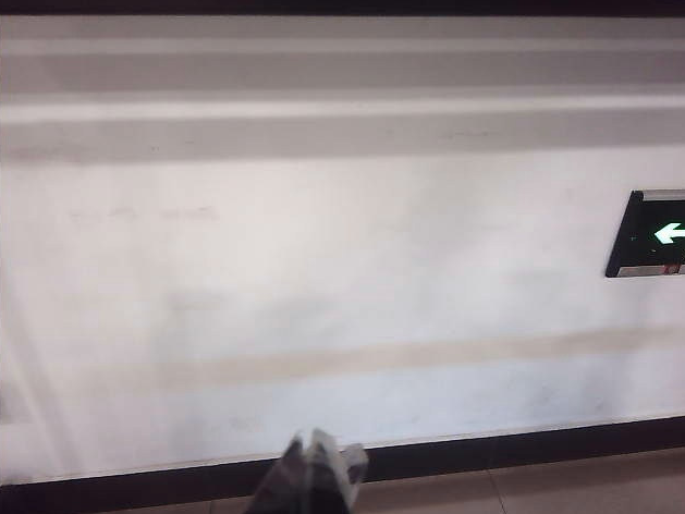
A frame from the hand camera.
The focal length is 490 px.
Of the two, the exit sign at 652,233 and pixel 578,494, which is closest to the camera? Use a full sentence. Depth-wise, of the exit sign at 652,233 and pixel 578,494, the nearer is the exit sign at 652,233.
I'd like the distance from the camera to pixel 465,444. Round it. Use a full sentence. The distance between the camera and pixel 465,444 comes out to 43 inches.
Please compare pixel 541,206 and pixel 408,478 and say which is nearer to the camera. Use a full sentence. Out of pixel 541,206 and pixel 408,478, closest to the camera is pixel 541,206.
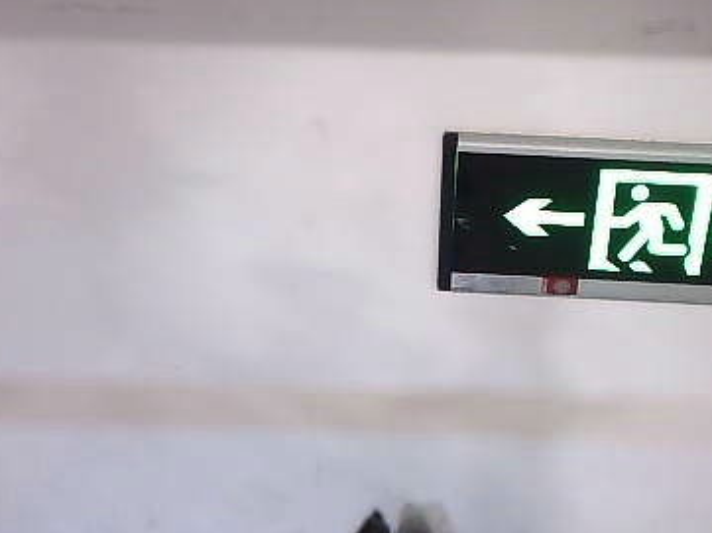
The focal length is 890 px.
Of the two, pixel 103,366 and pixel 294,177, which is closest to the camera? Use a full sentence. Depth-wise, of pixel 103,366 and pixel 294,177, the nearer is pixel 294,177.
I'd like the distance from the camera to pixel 305,91. Round it. Use a full sentence. The distance between the camera and pixel 305,91 comes out to 31 inches.
Please compare pixel 211,443 and the exit sign at 655,221 and say which is nearer to the camera. Use a full sentence. Out of pixel 211,443 and the exit sign at 655,221, closest to the camera is the exit sign at 655,221.
